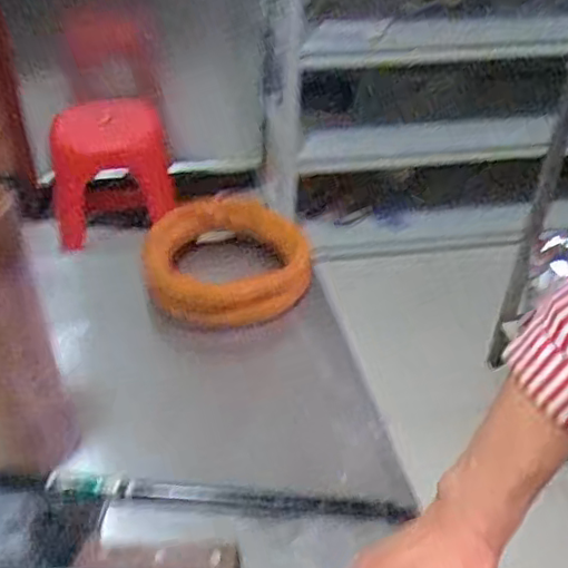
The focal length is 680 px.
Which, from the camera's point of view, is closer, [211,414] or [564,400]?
[564,400]

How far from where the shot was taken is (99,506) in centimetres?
52.4

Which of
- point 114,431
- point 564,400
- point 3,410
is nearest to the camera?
point 564,400

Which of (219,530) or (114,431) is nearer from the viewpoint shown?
(219,530)

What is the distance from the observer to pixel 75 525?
0.512 metres

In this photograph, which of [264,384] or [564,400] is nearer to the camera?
[564,400]

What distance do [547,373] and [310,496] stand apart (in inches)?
8.66

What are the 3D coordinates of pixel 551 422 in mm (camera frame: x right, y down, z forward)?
(157, 82, 402)

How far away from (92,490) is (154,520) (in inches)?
2.25

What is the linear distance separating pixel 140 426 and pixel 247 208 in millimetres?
333

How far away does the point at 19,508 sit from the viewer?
1.721 feet

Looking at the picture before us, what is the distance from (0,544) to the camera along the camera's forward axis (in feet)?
1.647

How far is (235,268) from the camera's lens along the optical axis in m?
0.848

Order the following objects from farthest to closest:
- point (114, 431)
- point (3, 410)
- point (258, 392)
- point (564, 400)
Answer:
point (258, 392), point (114, 431), point (3, 410), point (564, 400)

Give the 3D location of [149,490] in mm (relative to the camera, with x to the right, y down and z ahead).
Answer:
(-108, 167, 537)

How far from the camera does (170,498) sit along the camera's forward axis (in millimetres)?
535

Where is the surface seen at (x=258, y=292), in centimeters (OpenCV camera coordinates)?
(-2.7, 0.9, 72.0)

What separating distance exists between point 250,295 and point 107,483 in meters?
0.258

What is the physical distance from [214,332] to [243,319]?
3.4cm

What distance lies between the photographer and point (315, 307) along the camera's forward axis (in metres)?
0.725

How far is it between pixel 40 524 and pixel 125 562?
80 millimetres

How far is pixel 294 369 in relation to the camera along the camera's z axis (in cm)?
70.3

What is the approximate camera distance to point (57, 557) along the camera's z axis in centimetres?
49.1
